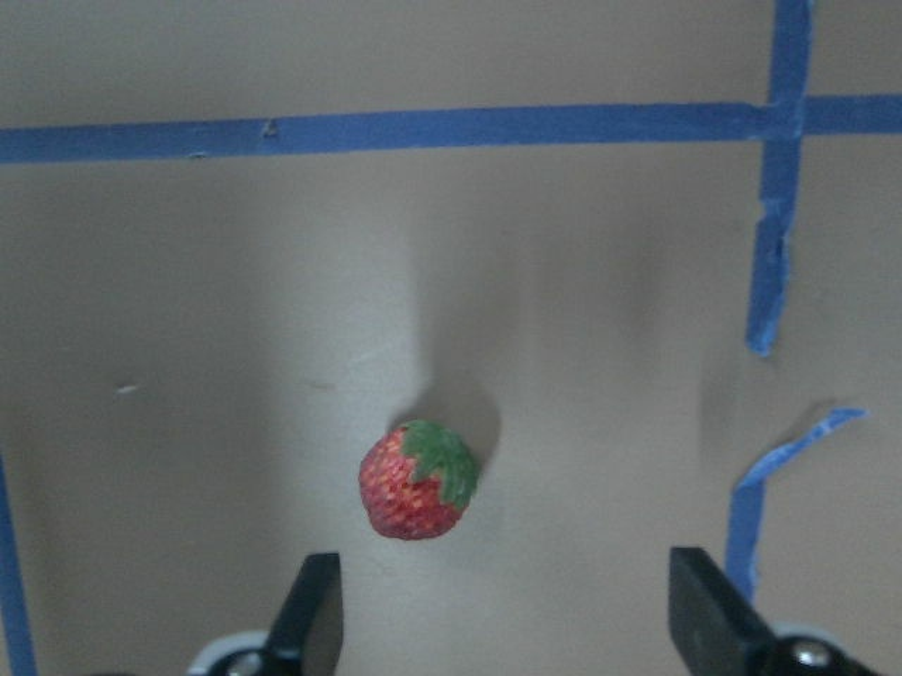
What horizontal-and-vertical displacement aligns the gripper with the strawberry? 2.1cm to the left and 2.2cm up, then it's aligned.
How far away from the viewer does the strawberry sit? Looks like 17.2cm.
